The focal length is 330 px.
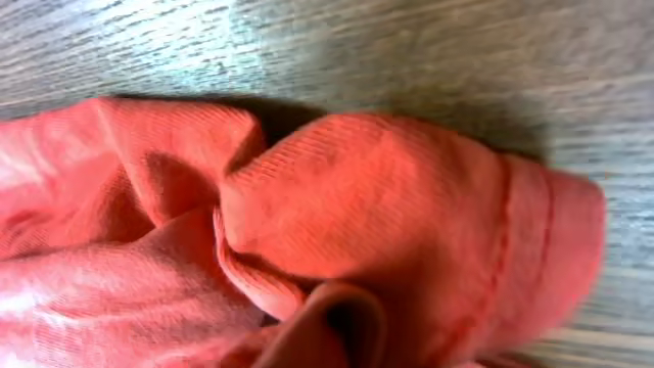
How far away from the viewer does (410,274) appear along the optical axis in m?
0.06

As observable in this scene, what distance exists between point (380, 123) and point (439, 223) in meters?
0.02

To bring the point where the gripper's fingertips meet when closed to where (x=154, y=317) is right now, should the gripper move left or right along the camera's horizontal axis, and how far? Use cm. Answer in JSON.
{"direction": "left", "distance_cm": 4.4}

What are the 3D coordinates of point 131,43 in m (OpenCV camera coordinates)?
(-0.046, -0.034, 0.079)

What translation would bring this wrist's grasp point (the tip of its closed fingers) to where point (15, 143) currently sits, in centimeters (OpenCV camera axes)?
(-9.4, -4.7, 0.6)

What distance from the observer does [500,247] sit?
2.41 inches

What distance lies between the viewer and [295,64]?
0.07 meters

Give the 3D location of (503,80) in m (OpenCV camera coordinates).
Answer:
(0.031, -0.018, 0.057)

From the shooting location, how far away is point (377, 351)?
61 millimetres

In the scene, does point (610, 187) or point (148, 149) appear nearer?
point (610, 187)

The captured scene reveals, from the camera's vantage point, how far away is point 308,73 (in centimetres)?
6.8

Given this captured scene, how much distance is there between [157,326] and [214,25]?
0.08 meters

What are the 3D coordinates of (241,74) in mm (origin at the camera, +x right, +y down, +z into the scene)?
(-18, -24, 73)

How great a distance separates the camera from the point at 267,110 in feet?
0.25

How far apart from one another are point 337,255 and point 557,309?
4.5 centimetres

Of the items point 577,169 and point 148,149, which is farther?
point 148,149

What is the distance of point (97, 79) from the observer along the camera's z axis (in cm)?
8.8

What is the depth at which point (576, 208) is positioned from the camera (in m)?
0.06

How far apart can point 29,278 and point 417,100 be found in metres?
0.12

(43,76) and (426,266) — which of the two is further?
(43,76)

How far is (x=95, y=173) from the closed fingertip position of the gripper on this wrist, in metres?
0.08

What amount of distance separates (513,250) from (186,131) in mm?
74

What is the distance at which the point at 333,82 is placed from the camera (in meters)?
0.07

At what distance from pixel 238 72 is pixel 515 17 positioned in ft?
0.18
